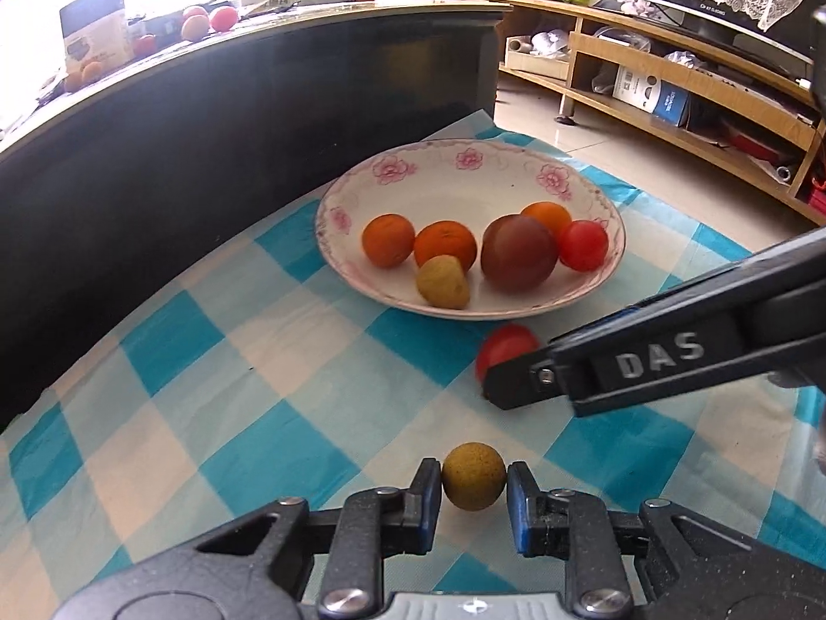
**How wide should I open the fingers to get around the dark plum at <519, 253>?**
4.1 centimeters

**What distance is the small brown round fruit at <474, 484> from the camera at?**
14.2 centimeters

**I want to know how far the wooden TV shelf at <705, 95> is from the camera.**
78.0 centimeters

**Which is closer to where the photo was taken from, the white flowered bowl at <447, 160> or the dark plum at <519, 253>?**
the dark plum

